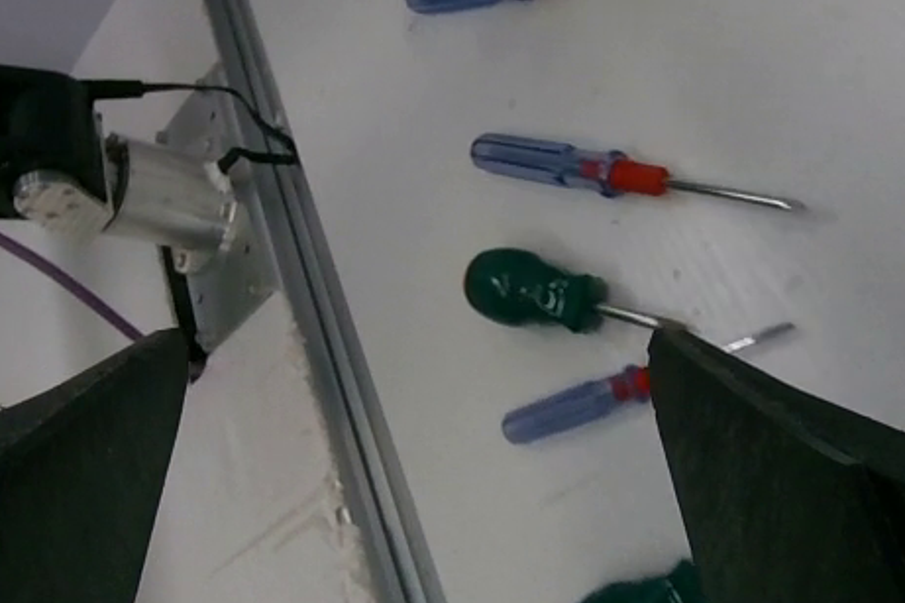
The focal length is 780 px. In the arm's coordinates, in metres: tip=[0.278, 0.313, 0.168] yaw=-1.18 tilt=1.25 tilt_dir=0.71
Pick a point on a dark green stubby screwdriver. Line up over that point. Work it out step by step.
Dark green stubby screwdriver: at (513, 287)
Spot straight below the gripper: (758, 388)
Gap right in the picture ≈ -0.084 m
Gap up in the picture ≈ 0.045 m
Picture right, in the arm's axes = (cos(yaw), sin(yaw)) = (cos(-1.18), sin(-1.18)) = (0.381, -0.925)
Picture up, in the arm's axes = (-sin(yaw), cos(yaw)) = (0.925, 0.381)
Move = gap right * picture right + gap up * picture up = -0.084 * (0.381, -0.925) + 0.045 * (0.925, 0.381) = (0.010, 0.095) m
Target = tip + move = (0.278, 0.313) + (0.010, 0.095) = (0.288, 0.408) m
Distance to move = sqrt(0.010^2 + 0.095^2) = 0.096 m
Lined up already (within 0.02 m)? 0.096 >= 0.02, so no
